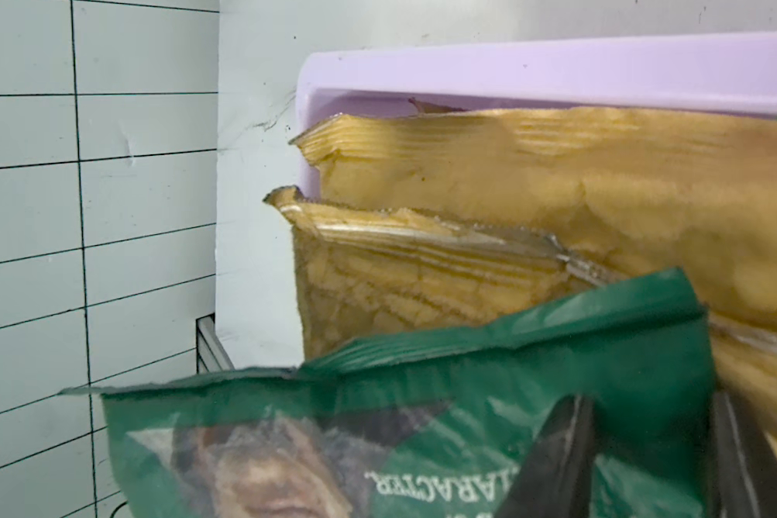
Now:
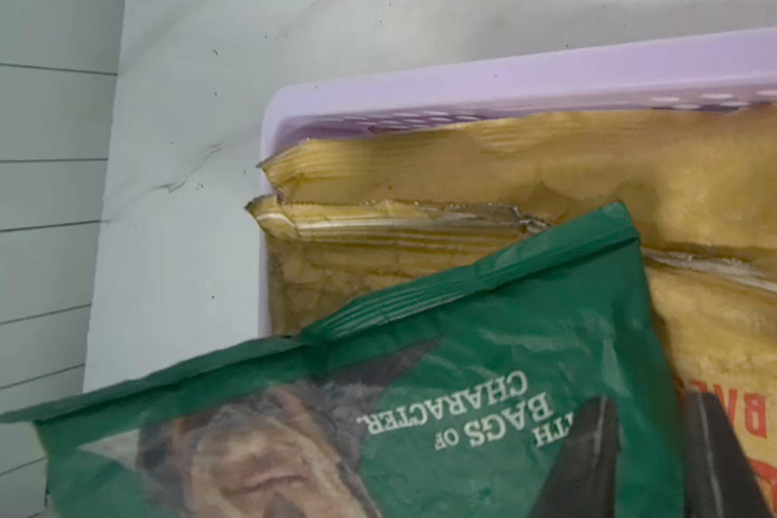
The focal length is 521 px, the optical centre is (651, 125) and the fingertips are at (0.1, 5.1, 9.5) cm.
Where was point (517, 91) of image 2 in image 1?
[551, 87]
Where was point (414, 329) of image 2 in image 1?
[424, 382]
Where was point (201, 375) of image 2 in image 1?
[224, 383]
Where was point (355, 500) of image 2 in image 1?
out of view
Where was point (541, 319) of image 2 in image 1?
[568, 405]
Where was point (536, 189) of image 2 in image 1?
[579, 213]
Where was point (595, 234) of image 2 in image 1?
[644, 304]
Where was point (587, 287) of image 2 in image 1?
[630, 375]
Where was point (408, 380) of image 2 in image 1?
[413, 448]
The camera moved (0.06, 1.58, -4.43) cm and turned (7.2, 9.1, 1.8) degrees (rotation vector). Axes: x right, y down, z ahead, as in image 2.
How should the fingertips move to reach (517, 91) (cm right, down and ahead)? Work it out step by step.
In image 1: (551, 87)
Lens distortion: small
Corrected for the turn = (551, 87) rotated by (-7.2, -9.1, -1.8) degrees = (462, 157)
Parallax in y = 157 − 91 = 66 px
Pixels from centre = 157 − 125 = 32 px
Depth = (focal length × move down − pixels from centre × move ahead) ÷ parallax = (521 × 1.58 − 32 × (-4.43)) ÷ 66 = (823.18 − (-141.76)) ÷ 66 = 964.94 ÷ 66 = 14.6 cm
Right of the camera = (x − centre x) × depth ÷ focal length = (517 − 651) × 14.6 ÷ 521 = -3.8 cm
Down from the camera = (y − centre y) × depth ÷ focal length = (91 − 125) × 14.6 ÷ 521 = -1.0 cm
Offset = (right, down, depth) − fingertips = (-3.8, -1.0, 14.6) − (0.1, 5.1, 9.5) = (-3.9, -6.1, 5.1) cm
Between the fingers? no
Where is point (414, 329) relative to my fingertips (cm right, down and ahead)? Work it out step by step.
In image 1: (424, 382)
Lens distortion: small
Corrected for the turn = (424, 382) rotated by (-7.2, -9.1, -1.8) degrees = (304, 509)
Parallax in y = 509 − 329 = 180 px
Pixels from centre = 509 − 125 = 384 px
Depth = (focal length × move down − pixels from centre × move ahead) ÷ parallax = (521 × 1.58 − 384 × (-4.43)) ÷ 180 = (823.18 − (-1701.12)) ÷ 180 = 2524.3 ÷ 180 = 14.0 cm
Right of the camera ≈ -6.3 cm
Down from the camera ≈ 5.1 cm
Offset = (right, down, depth) − fingertips = (-6.3, 5.1, 14.0) − (0.1, 5.1, 9.5) = (-6.4, 0.0, 4.5) cm
Between the fingers? no
